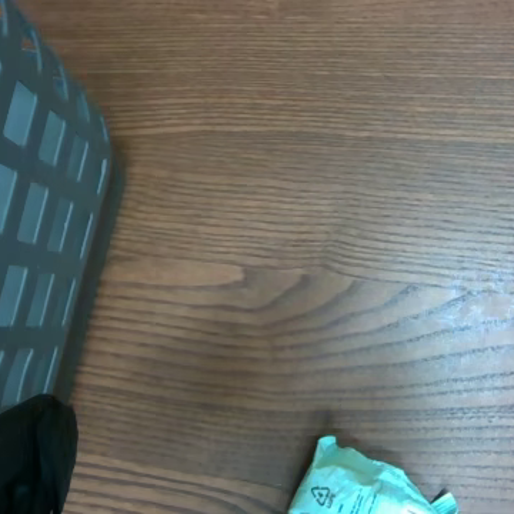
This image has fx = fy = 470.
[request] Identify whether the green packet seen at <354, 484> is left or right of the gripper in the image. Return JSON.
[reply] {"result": "right"}
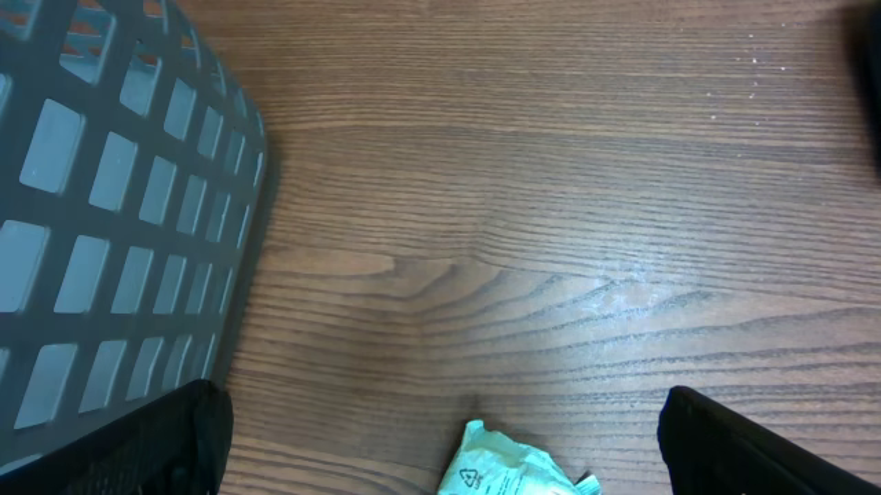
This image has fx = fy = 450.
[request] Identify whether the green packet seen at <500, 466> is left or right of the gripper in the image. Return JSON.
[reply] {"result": "right"}
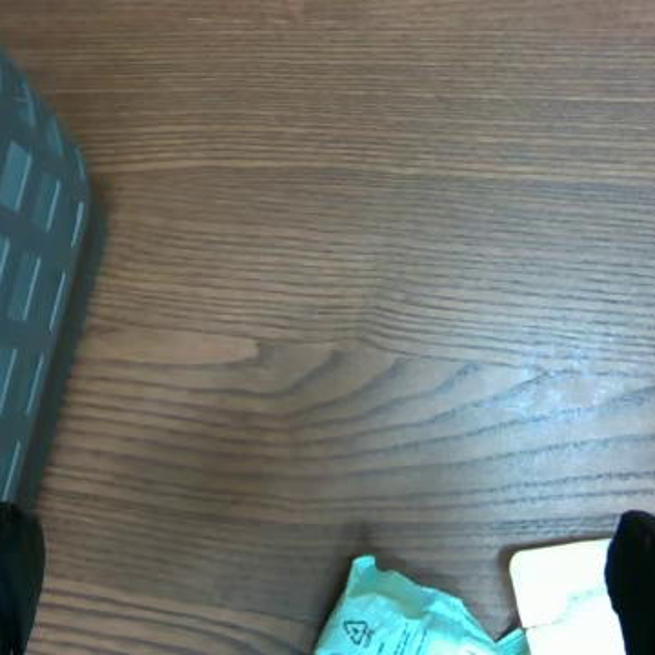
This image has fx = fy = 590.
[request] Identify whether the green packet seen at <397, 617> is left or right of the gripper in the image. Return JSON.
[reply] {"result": "right"}
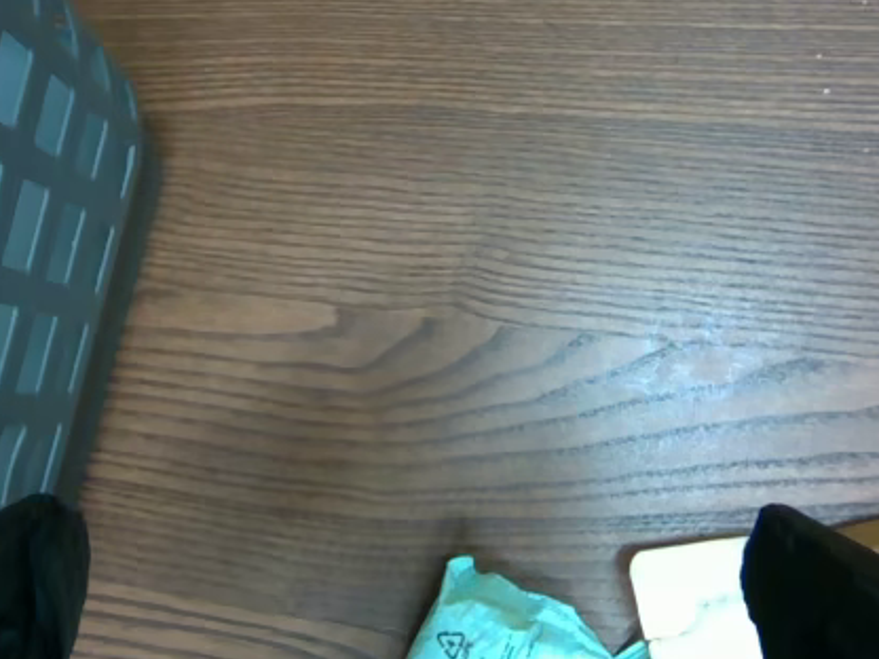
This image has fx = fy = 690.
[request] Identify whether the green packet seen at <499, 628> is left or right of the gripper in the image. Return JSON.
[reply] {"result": "right"}
